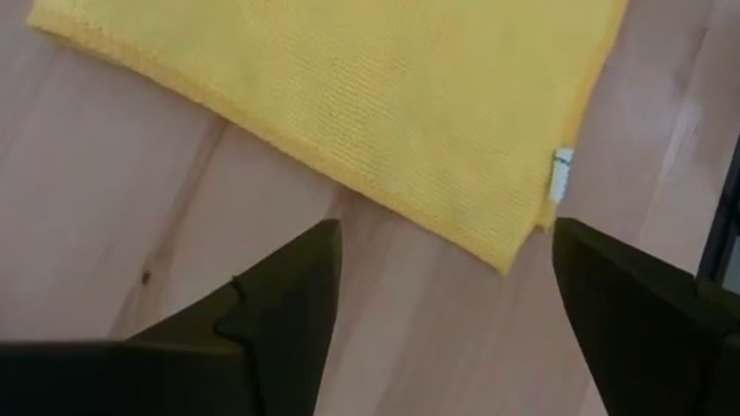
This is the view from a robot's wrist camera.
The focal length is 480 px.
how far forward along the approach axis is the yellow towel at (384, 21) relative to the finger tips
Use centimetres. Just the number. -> 8.5
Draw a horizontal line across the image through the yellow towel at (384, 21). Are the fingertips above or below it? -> below
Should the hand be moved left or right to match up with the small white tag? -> right
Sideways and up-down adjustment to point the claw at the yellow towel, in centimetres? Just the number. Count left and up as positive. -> (1.9, 4.3)
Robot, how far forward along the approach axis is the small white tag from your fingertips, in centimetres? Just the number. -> 9.5
